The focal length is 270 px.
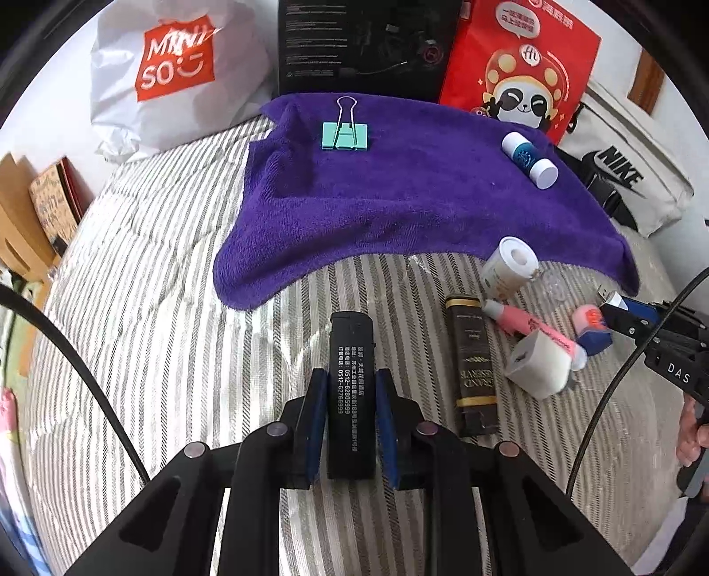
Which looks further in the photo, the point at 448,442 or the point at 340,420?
the point at 340,420

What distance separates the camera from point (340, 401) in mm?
112

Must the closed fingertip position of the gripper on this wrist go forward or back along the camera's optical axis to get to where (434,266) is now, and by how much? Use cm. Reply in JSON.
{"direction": "forward", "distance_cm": 3.5}

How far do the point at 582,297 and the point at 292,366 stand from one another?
0.761ft

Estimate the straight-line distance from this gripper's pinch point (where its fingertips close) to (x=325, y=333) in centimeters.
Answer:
2.6

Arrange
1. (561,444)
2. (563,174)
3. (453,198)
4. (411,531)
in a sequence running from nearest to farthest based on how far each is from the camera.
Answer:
(411,531), (561,444), (453,198), (563,174)

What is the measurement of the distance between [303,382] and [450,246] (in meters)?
0.120

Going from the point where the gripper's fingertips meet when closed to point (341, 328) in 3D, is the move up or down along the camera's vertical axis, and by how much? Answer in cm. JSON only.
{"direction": "up", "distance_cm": 2.5}

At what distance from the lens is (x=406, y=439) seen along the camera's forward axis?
2.90 inches

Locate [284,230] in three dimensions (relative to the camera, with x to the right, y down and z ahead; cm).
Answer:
(-3.3, -3.9, 13.0)

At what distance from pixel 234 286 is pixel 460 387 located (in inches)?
5.08

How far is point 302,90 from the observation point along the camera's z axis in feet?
0.822

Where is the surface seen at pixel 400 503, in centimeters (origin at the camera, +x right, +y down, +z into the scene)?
(2.3, 8.9, 9.9)

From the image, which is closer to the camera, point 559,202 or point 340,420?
point 340,420

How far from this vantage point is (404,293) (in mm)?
155

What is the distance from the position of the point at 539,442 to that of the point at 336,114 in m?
0.333

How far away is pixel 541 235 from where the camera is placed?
152 mm

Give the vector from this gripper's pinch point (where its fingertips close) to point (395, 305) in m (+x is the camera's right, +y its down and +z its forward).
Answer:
(0.026, -0.036, 0.020)

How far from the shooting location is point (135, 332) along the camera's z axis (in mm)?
129

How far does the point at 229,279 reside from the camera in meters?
0.135

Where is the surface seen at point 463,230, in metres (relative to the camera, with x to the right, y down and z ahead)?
(0.068, -0.046, 0.148)

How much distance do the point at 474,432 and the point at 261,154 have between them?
0.668 feet

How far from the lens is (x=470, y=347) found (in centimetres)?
13.1

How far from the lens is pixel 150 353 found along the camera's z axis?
12.4cm

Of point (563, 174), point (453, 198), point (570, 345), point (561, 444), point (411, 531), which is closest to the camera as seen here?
point (411, 531)

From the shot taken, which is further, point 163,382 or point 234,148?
point 234,148
